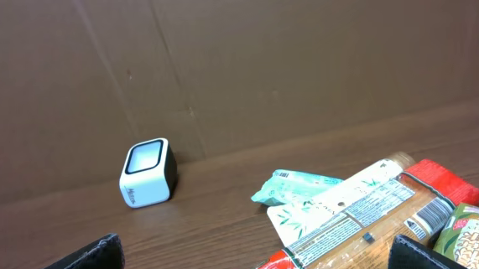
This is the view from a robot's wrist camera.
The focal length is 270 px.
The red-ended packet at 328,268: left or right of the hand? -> Confirmed: right.
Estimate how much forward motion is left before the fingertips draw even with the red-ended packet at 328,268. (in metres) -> Looks like 0.108 m.
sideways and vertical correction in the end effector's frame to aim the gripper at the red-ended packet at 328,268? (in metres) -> It's 0.065 m to the right and 0.130 m down in the gripper's frame.
